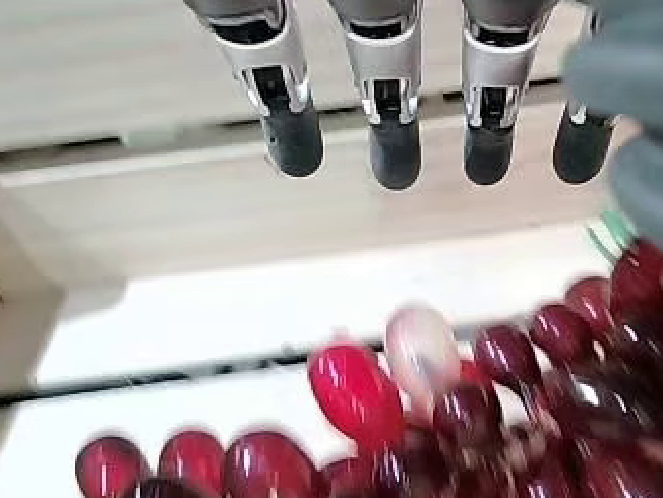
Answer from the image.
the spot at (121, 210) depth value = 13.1 inches
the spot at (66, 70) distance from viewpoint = 11.6 inches
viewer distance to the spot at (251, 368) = 11.0 inches
